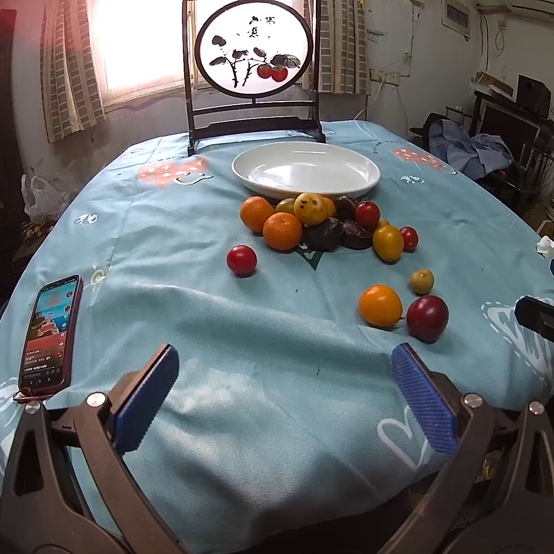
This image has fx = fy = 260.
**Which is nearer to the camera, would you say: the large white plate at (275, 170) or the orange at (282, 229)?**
the orange

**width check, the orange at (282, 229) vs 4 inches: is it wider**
no

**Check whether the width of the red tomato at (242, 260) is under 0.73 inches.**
no

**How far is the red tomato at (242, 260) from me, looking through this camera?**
approx. 26.1 centimeters

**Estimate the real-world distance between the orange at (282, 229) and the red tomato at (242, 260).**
approx. 5.8 centimeters

